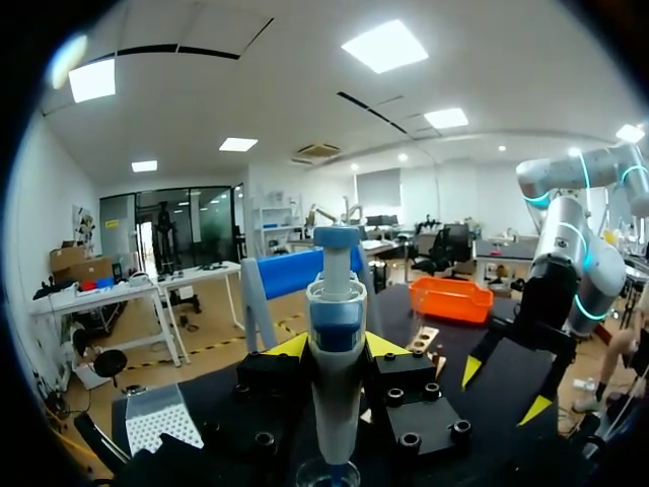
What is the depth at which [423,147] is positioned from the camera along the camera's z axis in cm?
382.2

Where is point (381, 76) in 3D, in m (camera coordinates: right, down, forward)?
(0.501, -1.879, 1.678)

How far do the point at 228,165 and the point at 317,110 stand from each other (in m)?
3.08

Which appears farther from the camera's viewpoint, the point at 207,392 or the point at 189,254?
the point at 189,254

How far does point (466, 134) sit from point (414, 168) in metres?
2.40

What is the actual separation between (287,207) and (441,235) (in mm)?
3758

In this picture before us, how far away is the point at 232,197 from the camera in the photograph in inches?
216.95

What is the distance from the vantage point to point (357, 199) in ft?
21.77

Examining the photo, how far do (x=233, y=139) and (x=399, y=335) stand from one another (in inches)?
144.83

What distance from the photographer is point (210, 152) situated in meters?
3.39

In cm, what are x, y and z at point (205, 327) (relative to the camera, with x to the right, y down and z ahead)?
(-149.2, 85.3, 206.1)

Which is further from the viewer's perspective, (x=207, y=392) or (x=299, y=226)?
(x=299, y=226)

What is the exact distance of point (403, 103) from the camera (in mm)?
2268

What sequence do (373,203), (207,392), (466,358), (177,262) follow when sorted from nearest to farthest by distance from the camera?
(207,392)
(466,358)
(177,262)
(373,203)

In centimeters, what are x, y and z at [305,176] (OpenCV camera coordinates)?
(-79.4, -212.4, 563.1)

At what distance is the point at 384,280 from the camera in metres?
3.01

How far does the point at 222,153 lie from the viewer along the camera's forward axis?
142.21 inches

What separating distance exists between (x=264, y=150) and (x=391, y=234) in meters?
3.74

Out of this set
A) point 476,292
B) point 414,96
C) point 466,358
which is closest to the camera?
point 466,358

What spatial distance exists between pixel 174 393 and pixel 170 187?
588.3 centimetres

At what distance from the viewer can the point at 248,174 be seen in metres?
4.59

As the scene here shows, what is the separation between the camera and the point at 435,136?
10.779 ft
